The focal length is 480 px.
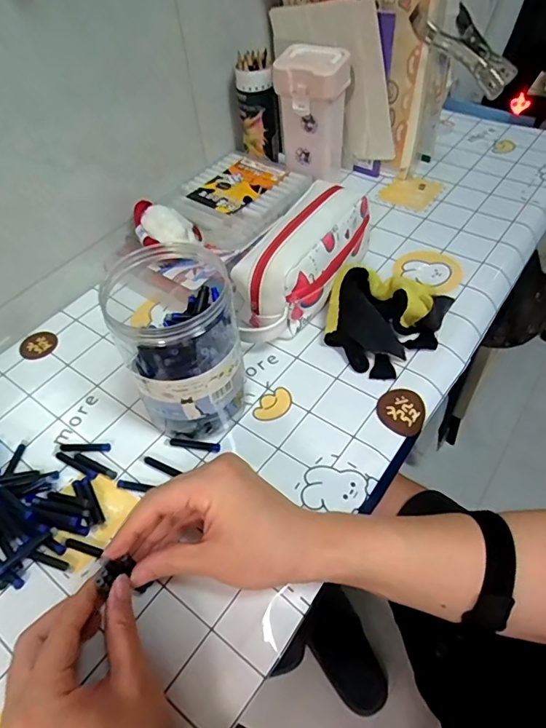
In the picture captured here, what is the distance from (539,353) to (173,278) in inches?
51.89

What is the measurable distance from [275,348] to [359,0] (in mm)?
430

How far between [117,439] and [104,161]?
326mm

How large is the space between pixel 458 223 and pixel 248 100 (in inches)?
12.60

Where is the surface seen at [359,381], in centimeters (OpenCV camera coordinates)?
(8.6, 1.8, 47.9)

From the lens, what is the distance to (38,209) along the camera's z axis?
0.511 m

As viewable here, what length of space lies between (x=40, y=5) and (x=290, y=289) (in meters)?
0.331

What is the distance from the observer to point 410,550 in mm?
328

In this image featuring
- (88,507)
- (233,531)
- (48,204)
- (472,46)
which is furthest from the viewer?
(472,46)

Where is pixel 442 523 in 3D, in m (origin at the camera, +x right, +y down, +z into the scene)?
(0.122, 0.115, 0.346)

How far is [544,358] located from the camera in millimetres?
1484

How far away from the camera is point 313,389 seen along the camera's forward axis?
475 millimetres

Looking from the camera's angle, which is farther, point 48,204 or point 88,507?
point 48,204

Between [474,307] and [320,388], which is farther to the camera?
[474,307]

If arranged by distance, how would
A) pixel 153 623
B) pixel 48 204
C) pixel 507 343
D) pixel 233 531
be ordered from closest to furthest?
pixel 233 531, pixel 153 623, pixel 48 204, pixel 507 343

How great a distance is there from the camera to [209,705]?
32.1cm

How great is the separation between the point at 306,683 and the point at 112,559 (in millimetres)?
832

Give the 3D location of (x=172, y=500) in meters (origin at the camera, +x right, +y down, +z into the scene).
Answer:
(-0.067, 0.091, 0.320)

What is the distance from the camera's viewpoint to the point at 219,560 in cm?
32.1

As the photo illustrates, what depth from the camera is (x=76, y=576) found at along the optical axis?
37.1 cm

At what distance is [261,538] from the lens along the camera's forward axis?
0.315 metres

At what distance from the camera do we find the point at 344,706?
913mm

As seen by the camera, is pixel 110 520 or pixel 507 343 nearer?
pixel 110 520
